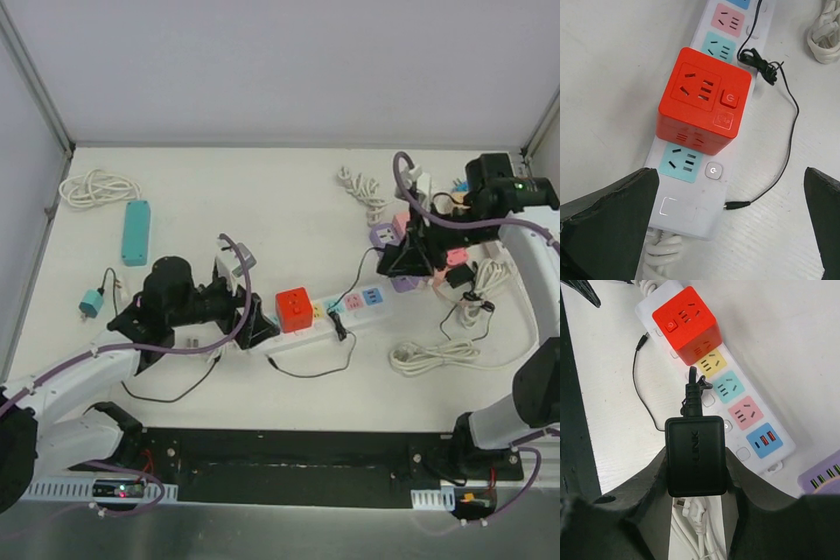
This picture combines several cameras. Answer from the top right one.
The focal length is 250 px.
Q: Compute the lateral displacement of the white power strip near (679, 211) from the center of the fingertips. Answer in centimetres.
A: Left by 4 centimetres.
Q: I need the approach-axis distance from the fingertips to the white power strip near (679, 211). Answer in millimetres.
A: About 11 millimetres.
